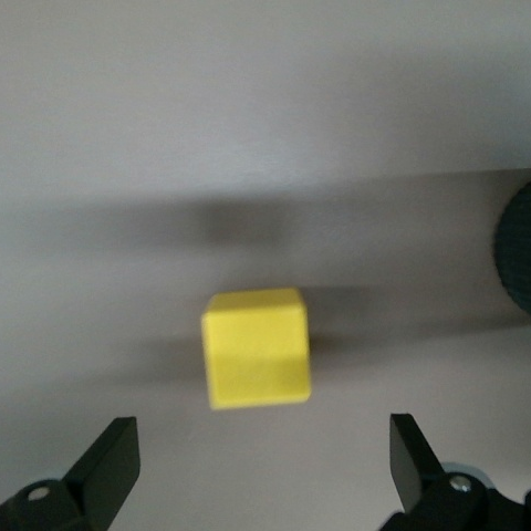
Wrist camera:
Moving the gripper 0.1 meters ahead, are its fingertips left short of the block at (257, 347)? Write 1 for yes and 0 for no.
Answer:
0
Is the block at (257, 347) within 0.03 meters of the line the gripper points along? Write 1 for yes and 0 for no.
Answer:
1
